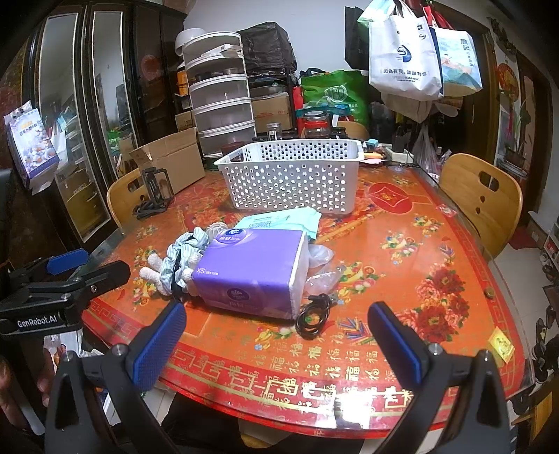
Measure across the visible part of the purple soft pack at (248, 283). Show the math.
Physical size: about 10.7 cm
Endpoints: (245, 313), (255, 229)
Size in pixels = sqrt((255 - 245)^2 + (313 - 229)^2) = 85 px
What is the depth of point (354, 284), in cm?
28.1
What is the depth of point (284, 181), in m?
0.39
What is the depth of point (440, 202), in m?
0.43
